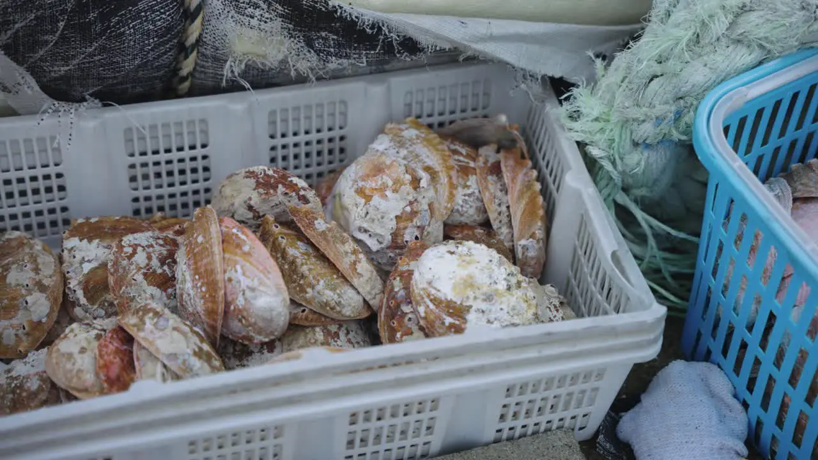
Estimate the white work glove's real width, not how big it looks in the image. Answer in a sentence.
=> My estimate is 11.8 centimetres.
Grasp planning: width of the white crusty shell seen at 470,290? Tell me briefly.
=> Around 7.7 centimetres across.
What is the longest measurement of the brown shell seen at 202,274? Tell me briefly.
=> Around 12.0 centimetres, longest side.
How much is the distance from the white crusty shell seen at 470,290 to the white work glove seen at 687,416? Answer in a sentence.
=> That's roughly 24.1 centimetres.
